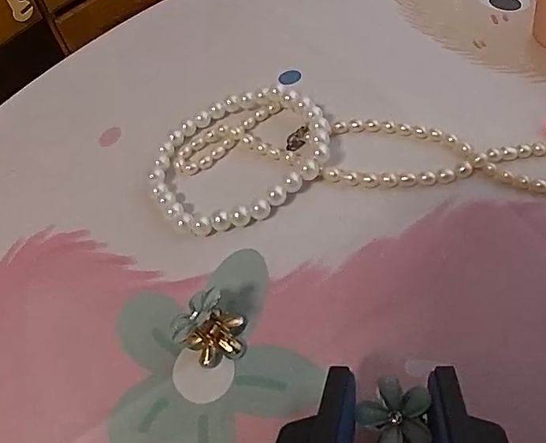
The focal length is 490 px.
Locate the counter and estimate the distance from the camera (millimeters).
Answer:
(464, 231), 152 millimeters

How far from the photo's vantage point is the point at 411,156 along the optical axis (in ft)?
0.57

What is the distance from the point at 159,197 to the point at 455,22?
0.17 m

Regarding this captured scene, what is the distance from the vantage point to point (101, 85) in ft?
0.84

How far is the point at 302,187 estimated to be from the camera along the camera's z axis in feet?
0.59

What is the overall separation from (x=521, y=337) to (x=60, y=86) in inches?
10.89

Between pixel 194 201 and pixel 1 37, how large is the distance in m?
0.62

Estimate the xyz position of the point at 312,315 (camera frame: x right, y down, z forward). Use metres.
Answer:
(0.012, 0.029, 0.149)

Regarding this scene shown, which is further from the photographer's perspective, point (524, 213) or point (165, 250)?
point (165, 250)

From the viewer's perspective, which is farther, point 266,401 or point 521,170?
point 521,170

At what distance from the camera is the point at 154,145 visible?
21.3 centimetres

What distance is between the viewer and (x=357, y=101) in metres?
0.20

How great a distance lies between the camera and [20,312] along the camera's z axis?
18.0 cm

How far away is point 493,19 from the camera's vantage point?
218mm

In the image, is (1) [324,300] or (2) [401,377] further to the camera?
(1) [324,300]

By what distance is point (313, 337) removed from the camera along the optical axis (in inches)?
5.69

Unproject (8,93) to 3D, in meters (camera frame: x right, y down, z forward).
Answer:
(-0.425, -0.203, 0.664)

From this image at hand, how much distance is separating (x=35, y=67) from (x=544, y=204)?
736 mm

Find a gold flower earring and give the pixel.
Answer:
(217, 337)
